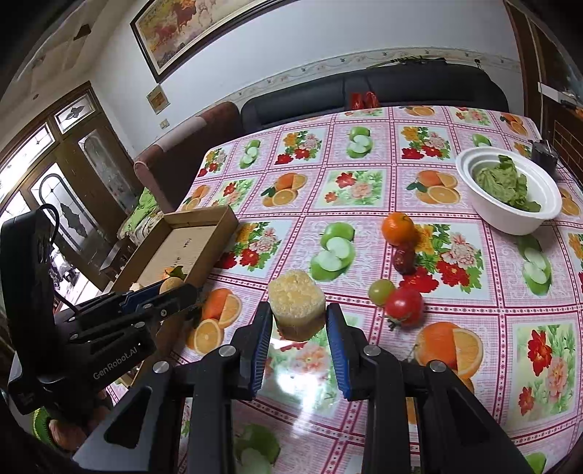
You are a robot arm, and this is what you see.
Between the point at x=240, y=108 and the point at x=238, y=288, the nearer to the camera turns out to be the point at x=238, y=288.
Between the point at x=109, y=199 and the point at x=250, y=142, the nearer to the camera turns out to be the point at x=250, y=142.
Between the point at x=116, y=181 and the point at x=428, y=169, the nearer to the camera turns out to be the point at x=428, y=169.
